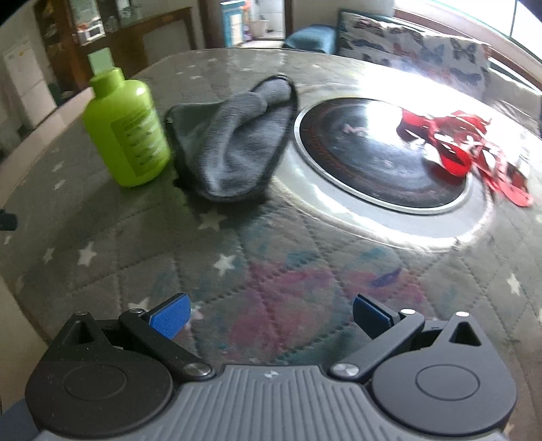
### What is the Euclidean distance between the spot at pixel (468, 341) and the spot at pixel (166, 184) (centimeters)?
26.0

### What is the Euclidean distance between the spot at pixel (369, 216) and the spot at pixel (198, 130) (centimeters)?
19.5

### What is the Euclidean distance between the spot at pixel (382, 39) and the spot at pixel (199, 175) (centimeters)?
178.7

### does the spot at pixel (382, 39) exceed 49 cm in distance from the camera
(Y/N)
Y

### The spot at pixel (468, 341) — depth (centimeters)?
6.3

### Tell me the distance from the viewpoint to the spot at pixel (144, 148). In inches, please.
8.0

